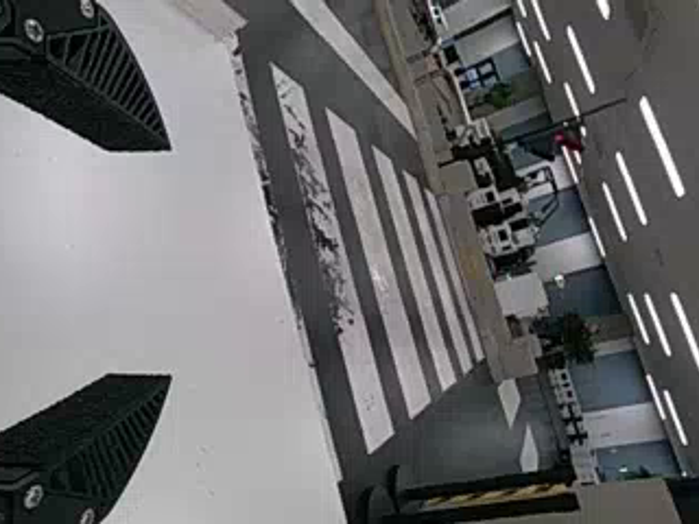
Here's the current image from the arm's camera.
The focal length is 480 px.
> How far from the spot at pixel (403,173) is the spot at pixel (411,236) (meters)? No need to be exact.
Roughly 0.90 m.
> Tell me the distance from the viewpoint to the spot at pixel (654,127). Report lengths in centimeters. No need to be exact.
It's about 563 cm away.
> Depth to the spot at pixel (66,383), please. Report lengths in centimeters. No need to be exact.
I'd say 33 cm.
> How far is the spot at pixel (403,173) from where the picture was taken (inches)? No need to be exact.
It's roughly 203 in from the lens.
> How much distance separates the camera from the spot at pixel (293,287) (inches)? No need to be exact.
Looks like 87 in.
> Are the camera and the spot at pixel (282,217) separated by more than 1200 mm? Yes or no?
Yes.
